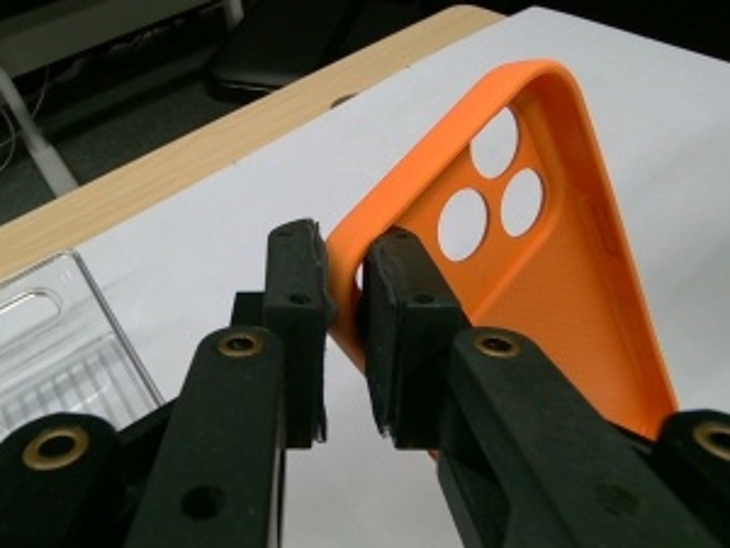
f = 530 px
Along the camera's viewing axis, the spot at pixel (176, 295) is 33.9 cm out.
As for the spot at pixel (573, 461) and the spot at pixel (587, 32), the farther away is the spot at pixel (587, 32).
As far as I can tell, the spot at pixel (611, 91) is 47.7 cm from the camera.
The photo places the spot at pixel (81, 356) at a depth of 30.6 cm.
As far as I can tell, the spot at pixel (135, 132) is 155.7 cm from the camera.
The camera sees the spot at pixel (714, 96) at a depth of 46.6 cm.
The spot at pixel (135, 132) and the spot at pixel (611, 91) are 144.7 cm apart.
